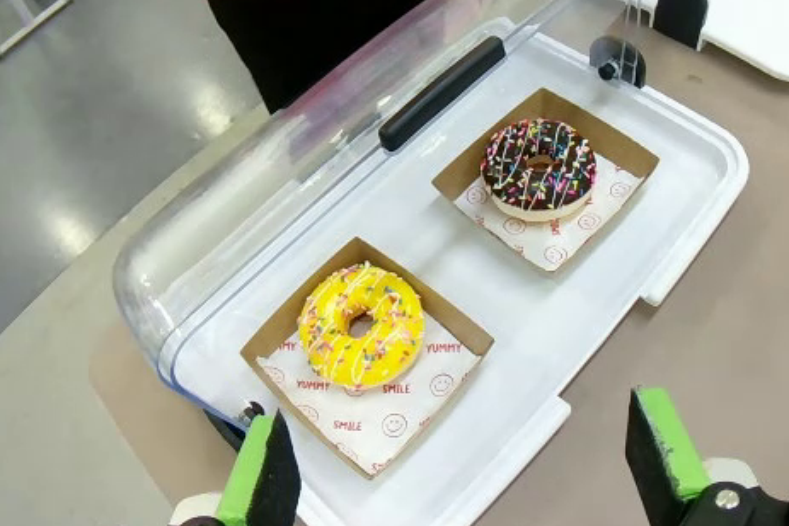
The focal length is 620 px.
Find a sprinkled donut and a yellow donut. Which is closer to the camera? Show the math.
Sprinkled donut: at (539, 162), depth ≈ 48.7 cm
Yellow donut: at (368, 361), depth ≈ 42.2 cm
Depths: 42.2 < 48.7
Closer to the camera: yellow donut
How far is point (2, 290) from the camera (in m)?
1.629
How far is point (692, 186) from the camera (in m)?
0.499
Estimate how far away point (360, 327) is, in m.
0.447
